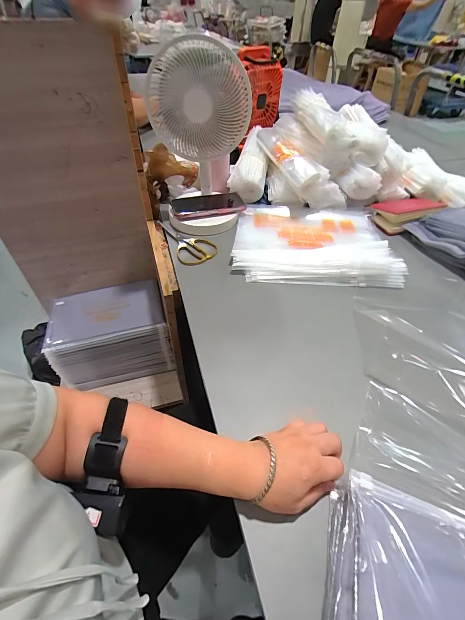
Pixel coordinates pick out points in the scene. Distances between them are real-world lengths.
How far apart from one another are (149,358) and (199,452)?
0.564m

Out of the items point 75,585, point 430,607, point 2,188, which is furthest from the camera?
point 2,188

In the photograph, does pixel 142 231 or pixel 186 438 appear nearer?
pixel 186 438

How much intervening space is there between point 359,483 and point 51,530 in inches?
10.78

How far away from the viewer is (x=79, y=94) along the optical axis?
558 millimetres

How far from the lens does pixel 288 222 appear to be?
69.4 centimetres

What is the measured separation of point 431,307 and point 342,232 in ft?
0.814

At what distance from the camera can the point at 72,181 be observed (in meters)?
0.655

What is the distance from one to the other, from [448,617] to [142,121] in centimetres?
137.1

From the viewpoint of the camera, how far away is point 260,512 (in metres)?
0.318

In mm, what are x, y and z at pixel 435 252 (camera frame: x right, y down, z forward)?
(429, -123, 641)

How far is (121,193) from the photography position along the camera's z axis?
27.20 inches

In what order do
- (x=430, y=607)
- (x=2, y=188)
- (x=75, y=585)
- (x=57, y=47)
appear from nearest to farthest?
(x=75, y=585) → (x=430, y=607) → (x=57, y=47) → (x=2, y=188)

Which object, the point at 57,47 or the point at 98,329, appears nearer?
the point at 57,47

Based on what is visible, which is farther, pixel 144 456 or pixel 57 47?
pixel 57 47

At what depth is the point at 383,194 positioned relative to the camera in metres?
0.739

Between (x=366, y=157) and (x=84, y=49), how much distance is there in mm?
597

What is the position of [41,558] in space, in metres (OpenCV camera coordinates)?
(-0.119, 0.155, 0.184)

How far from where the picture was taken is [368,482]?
309 mm

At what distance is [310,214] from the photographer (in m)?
0.710

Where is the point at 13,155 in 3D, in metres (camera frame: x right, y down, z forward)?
(-0.441, -0.311, 0.587)

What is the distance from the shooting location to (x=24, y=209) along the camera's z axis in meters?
0.665

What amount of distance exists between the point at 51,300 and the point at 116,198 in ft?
1.193
